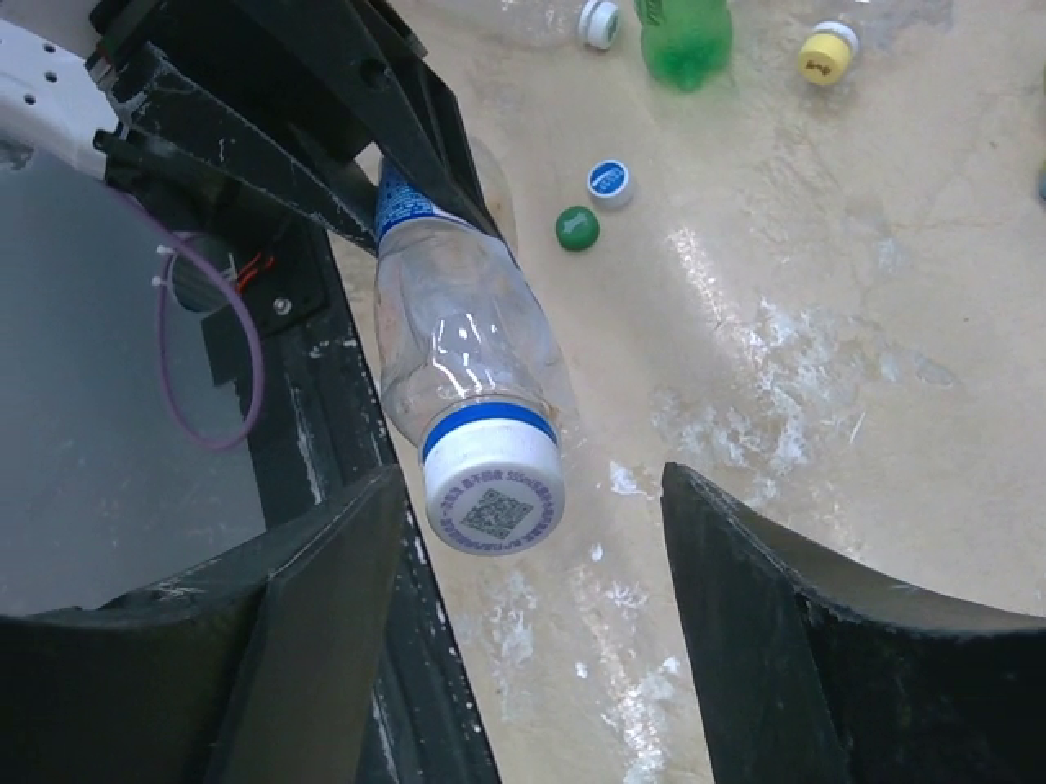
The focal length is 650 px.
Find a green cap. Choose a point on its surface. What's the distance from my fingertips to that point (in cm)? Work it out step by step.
Where the fingertips would meet: pixel (529, 479), depth ≈ 14.9 cm
Green cap: pixel (572, 226), depth ≈ 44.0 cm
Ahead = object depth − fingertip depth = 44.0 − 14.9 = 29.1 cm
Right of the fingertips ≈ 2.7 cm
Down from the fingertips ≈ -13.8 cm
Total distance = √(ahead² + right² + down²) = √(29.1² + 2.7² + (-13.8)²) = 32.3 cm
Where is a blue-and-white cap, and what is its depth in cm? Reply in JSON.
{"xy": [608, 182], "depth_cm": 43.9}
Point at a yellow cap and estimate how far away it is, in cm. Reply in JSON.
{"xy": [832, 54], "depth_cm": 38.1}
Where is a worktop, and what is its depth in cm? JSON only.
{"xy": [850, 327], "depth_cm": 38.3}
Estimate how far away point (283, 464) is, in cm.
47.4
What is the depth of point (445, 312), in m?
0.161
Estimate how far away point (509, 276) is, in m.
0.180
